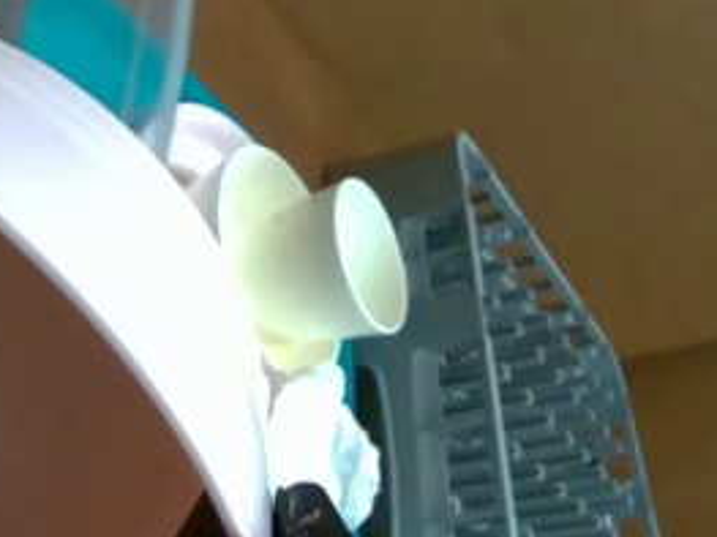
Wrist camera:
[request] The surface at (584, 492): more than 80 in from the lens or not?
[reply] no
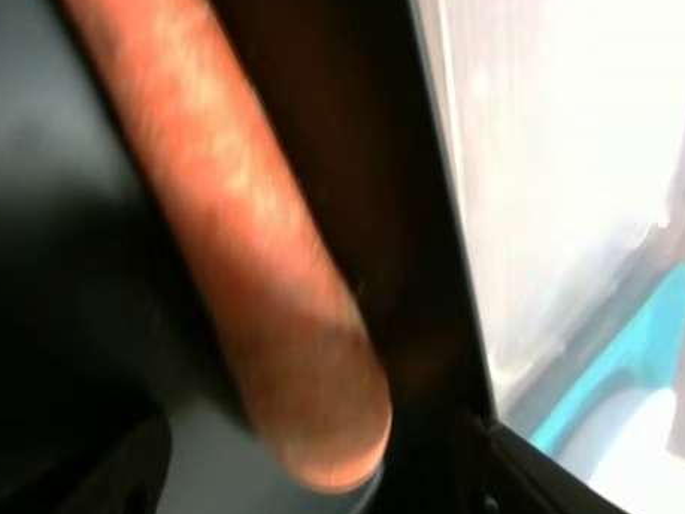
[request] The surface at (512, 242): more than 3 in from the lens or not?
[reply] yes
